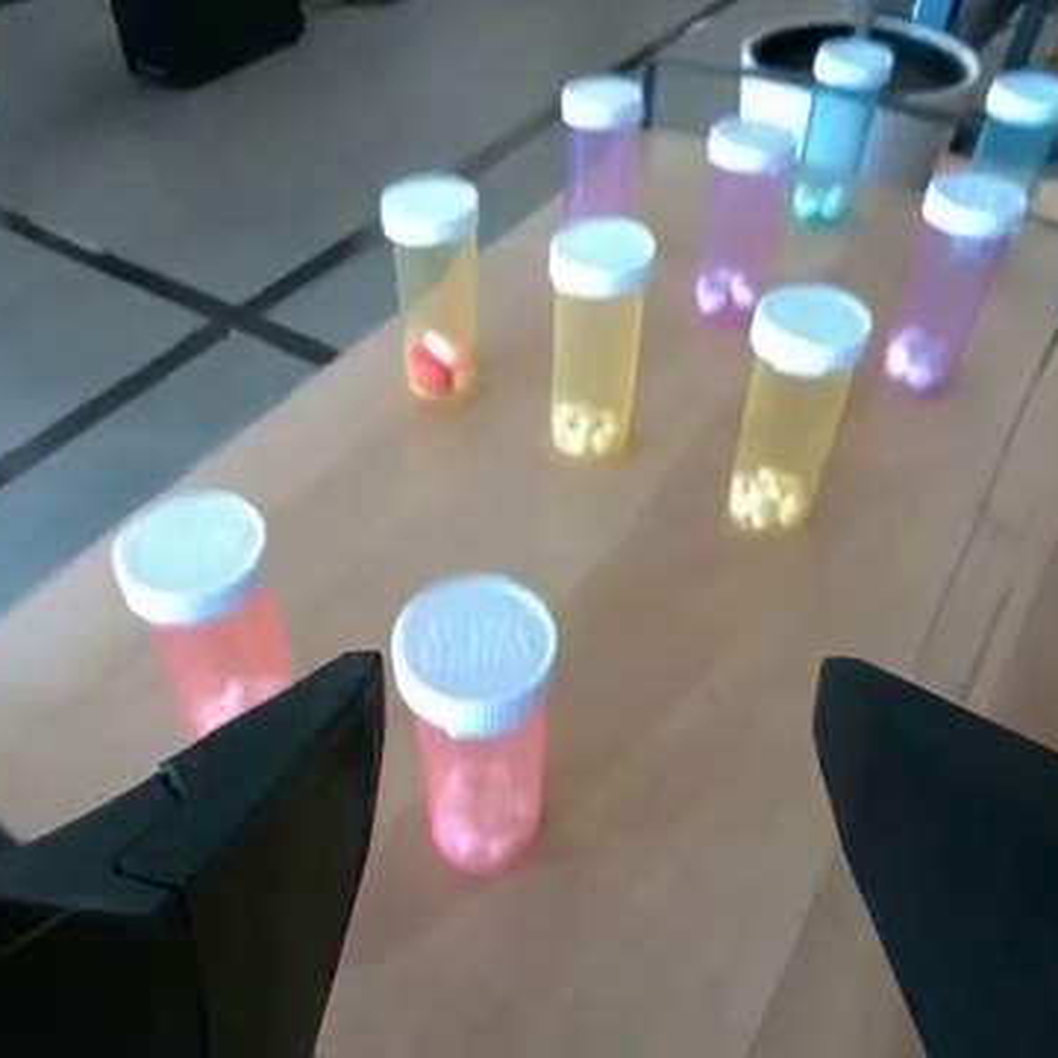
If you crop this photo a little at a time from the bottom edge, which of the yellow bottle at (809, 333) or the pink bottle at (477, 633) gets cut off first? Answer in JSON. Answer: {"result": "the pink bottle"}
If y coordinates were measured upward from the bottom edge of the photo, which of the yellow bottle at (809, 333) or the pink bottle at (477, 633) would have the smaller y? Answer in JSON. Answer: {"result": "the pink bottle"}
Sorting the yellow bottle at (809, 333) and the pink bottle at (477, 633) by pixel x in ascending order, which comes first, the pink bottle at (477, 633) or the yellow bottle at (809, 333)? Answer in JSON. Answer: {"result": "the pink bottle"}
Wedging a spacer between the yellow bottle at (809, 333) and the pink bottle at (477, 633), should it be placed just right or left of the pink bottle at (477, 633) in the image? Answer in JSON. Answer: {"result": "right"}
